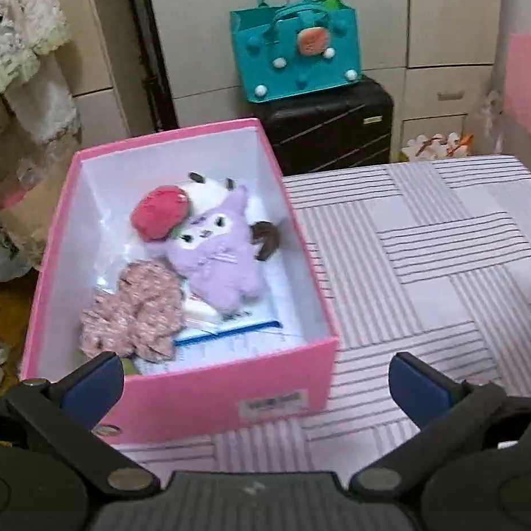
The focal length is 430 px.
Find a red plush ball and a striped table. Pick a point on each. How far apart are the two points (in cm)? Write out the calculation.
Red plush ball: pixel (159, 213), depth: about 35.7 cm
Striped table: pixel (446, 270), depth: about 39.9 cm
Offset in the image plane: about 28.1 cm
Depth offset = 39.9 - 35.7 = 4.2 cm
Straight-line distance = sqrt(offset in the image plane^2 + depth offset^2) = sqrt(28.1^2 + 4.2^2) = 28.4 cm
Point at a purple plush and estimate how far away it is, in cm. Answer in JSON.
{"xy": [216, 253], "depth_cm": 34.6}
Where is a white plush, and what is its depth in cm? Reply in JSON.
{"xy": [210, 185], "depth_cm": 41.7}
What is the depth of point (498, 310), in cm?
35.7
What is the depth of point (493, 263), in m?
0.399
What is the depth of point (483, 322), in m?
0.352
